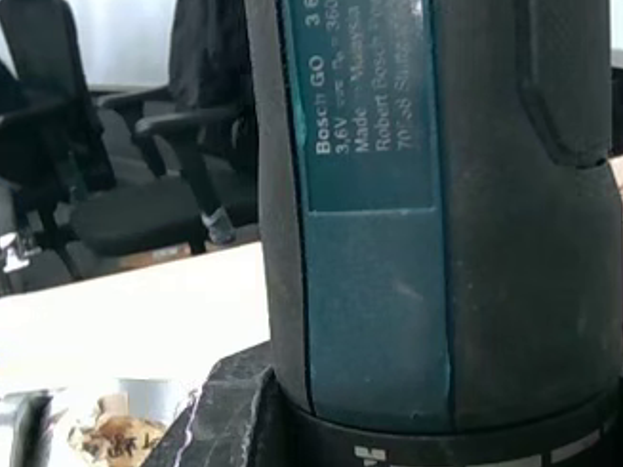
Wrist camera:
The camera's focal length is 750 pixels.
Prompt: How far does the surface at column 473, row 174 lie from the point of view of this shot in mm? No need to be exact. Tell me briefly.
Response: Looks like 66 millimetres.

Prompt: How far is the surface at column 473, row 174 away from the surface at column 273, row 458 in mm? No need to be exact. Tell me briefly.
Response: Around 34 millimetres.

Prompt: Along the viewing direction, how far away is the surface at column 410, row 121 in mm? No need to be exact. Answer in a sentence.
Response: I'd estimate 67 millimetres.

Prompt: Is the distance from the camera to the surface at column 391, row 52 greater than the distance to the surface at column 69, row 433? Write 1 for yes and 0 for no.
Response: 0

